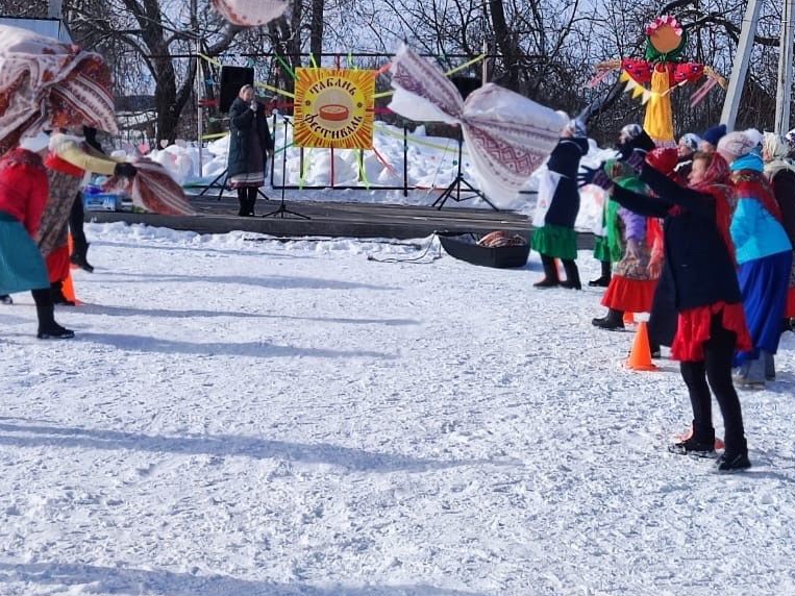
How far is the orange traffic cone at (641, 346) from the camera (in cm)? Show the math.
Edges: (641, 321), (652, 371)
Real size ≈ 37.2 cm
Size in pixels = √((652 − 641)² + (371 − 321)²) = 51 px
Focal length ≈ 1230 px
Distance from the camera = focal length × real size / size in pixels = 1230 × 37.2 / 51 = 897.2 cm
